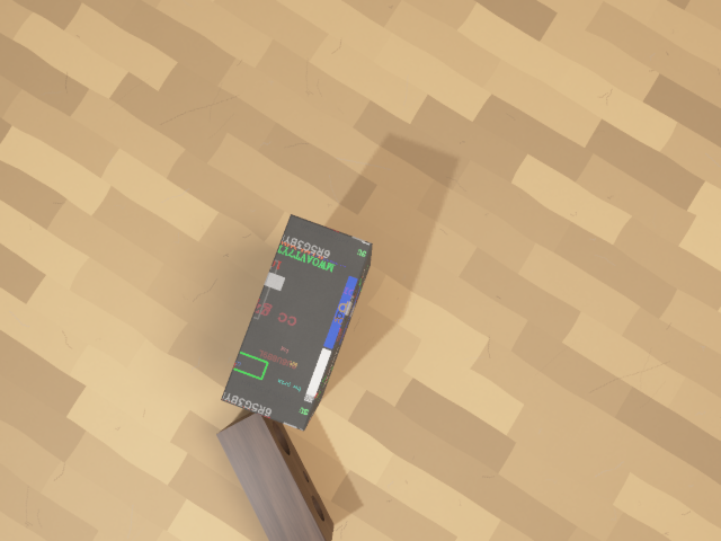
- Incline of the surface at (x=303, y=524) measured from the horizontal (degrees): 0°
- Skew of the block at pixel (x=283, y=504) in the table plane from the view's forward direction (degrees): 23°
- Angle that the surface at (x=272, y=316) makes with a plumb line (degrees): 90°
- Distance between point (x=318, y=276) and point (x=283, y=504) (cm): 14 cm
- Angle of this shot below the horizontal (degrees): 85°
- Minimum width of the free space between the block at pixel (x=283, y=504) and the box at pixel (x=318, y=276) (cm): 1 cm
